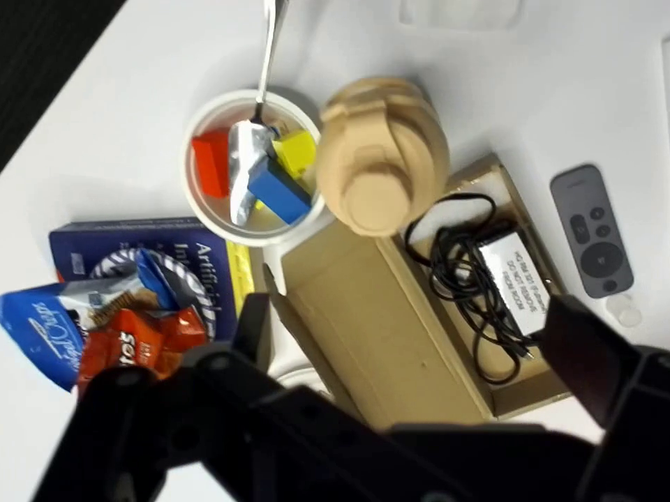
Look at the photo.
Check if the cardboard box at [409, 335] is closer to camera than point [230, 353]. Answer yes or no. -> no
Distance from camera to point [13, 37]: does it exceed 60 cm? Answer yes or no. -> yes
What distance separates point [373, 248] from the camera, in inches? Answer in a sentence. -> The camera is separated from point [373, 248] by 20.2 in.
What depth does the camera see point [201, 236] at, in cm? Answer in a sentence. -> From the lens, point [201, 236] is about 54.7 cm away.
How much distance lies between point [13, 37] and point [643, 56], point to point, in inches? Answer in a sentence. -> The distance of point [13, 37] from point [643, 56] is about 60.6 in.
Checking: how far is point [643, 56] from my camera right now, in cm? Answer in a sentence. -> Along the camera's viewing axis, point [643, 56] is 47.2 cm out.
